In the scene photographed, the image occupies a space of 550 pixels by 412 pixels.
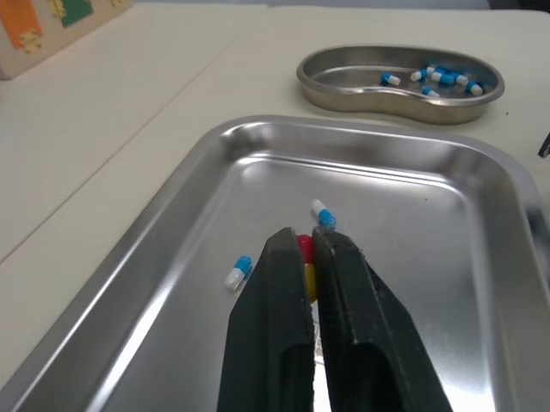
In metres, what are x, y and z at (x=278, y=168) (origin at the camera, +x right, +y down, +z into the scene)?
(0.003, -0.028, 0.248)

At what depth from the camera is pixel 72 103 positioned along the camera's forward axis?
342mm

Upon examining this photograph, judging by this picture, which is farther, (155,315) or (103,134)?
(103,134)

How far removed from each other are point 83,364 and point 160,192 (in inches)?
3.78

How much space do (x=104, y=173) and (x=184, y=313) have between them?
14.4cm

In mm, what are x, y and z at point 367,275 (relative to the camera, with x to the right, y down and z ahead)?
(20, 15, 71)

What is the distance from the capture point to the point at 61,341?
0.458 feet

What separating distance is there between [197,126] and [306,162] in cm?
10.7

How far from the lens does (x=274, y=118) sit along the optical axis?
0.255 m

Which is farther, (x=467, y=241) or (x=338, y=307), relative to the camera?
(x=467, y=241)

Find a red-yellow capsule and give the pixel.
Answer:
[305,262]

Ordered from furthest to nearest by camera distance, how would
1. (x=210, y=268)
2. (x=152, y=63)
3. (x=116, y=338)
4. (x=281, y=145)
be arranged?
1. (x=152, y=63)
2. (x=281, y=145)
3. (x=210, y=268)
4. (x=116, y=338)

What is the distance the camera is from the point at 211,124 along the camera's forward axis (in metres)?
0.294

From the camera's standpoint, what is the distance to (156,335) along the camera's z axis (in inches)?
6.35

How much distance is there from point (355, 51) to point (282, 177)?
0.196 meters

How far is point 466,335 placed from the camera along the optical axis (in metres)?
0.153

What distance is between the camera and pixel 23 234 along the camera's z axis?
214 millimetres

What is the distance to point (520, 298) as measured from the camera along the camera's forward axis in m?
0.151
